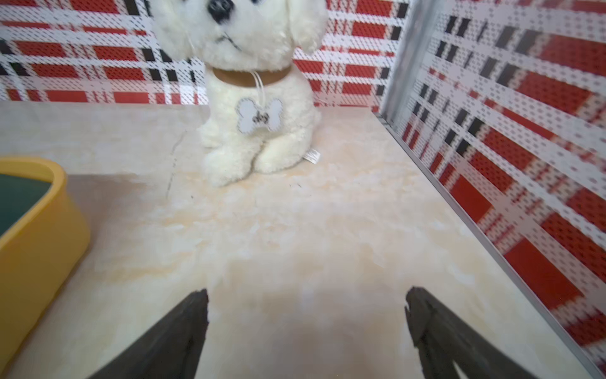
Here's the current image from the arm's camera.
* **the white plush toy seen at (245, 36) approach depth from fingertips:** 0.136 meters
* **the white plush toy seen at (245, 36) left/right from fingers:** 0.049 meters left
